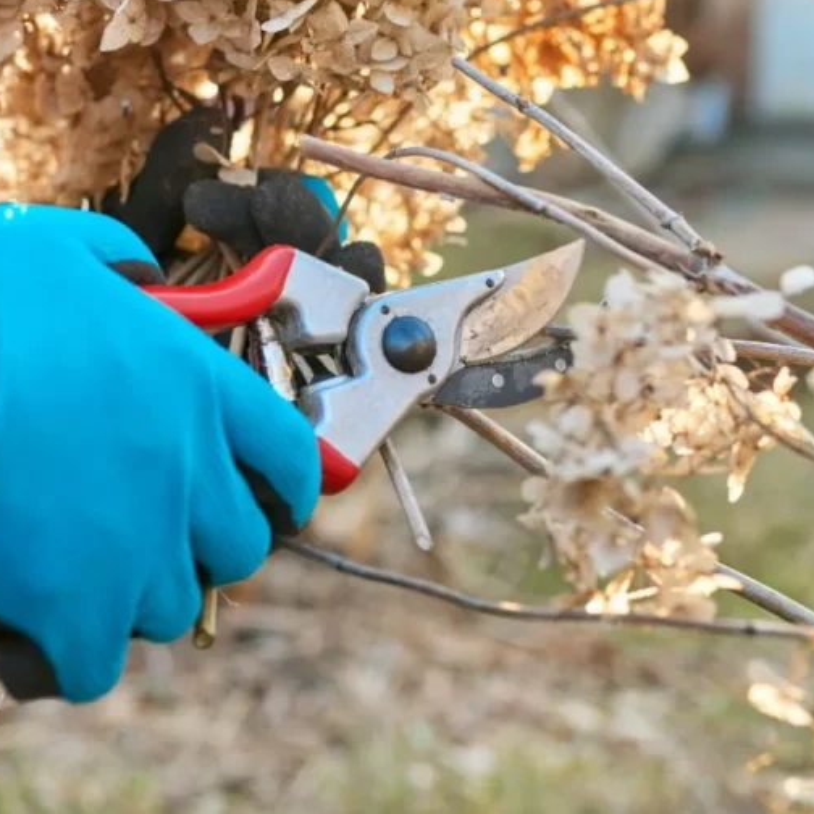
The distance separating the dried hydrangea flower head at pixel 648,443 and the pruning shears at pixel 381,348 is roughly 4.2 in.
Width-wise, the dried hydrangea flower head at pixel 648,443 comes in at 3.4 in.
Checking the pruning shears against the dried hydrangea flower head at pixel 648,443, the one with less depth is the dried hydrangea flower head.
